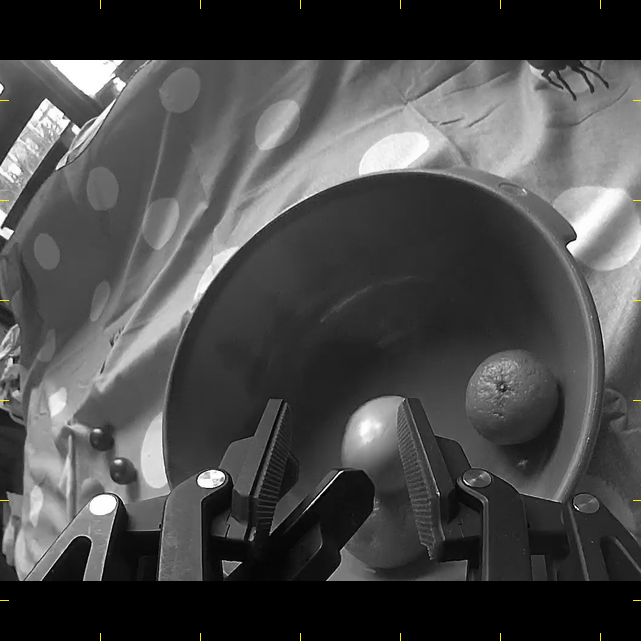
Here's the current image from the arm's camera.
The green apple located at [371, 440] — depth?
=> about 13.7 centimetres
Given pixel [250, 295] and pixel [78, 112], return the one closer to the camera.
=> pixel [250, 295]
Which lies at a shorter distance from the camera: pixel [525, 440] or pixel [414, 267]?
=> pixel [525, 440]
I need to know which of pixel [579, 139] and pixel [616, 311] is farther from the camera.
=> pixel [579, 139]
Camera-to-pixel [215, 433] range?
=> about 20.5 centimetres
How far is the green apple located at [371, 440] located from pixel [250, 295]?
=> about 12.6 centimetres
